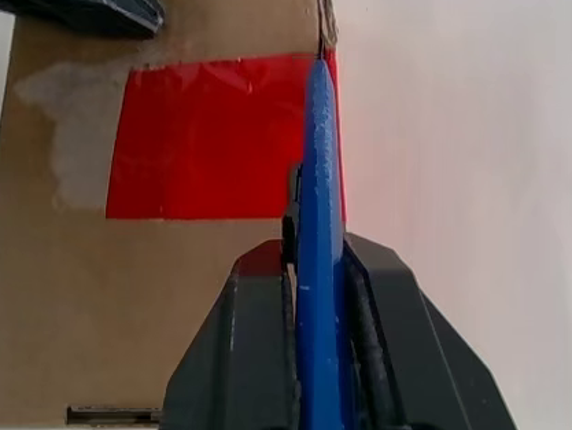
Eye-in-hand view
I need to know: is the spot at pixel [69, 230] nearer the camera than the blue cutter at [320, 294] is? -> No.
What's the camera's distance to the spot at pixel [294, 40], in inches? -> 5.9
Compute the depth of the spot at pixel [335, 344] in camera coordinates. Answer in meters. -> 0.068
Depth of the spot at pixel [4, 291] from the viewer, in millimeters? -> 132
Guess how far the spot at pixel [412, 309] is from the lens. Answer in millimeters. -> 69
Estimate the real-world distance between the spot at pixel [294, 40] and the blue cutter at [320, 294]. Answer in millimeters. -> 97
